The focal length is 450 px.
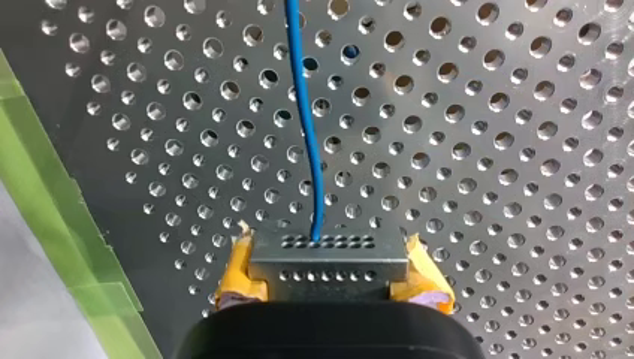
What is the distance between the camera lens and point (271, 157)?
232 mm

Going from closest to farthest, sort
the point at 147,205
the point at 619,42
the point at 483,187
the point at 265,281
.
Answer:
the point at 265,281 → the point at 619,42 → the point at 483,187 → the point at 147,205

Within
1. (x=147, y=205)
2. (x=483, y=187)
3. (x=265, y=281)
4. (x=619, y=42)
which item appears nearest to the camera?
(x=265, y=281)

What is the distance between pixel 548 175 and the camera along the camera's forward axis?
8.92 inches

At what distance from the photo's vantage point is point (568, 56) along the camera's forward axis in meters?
0.200

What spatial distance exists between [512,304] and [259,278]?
0.204 m

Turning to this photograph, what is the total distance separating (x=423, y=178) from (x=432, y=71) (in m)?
0.055

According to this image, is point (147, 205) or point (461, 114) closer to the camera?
point (461, 114)

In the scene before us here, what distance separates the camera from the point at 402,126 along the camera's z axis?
219 millimetres

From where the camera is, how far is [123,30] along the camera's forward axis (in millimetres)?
207

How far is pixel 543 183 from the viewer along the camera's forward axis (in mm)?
229

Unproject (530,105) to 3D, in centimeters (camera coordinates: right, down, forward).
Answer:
(9.8, -4.0, 21.0)

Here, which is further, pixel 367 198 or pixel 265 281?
pixel 367 198

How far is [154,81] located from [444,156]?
146 mm

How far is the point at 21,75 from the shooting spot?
0.722 ft

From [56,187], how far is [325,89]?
0.526 feet

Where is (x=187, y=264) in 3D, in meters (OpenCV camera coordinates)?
(-0.079, 0.043, 0.270)

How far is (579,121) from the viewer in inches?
8.36

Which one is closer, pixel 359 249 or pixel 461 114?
pixel 359 249

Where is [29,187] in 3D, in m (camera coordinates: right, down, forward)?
(-0.162, -0.002, 0.252)

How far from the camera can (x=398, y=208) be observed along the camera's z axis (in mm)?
242
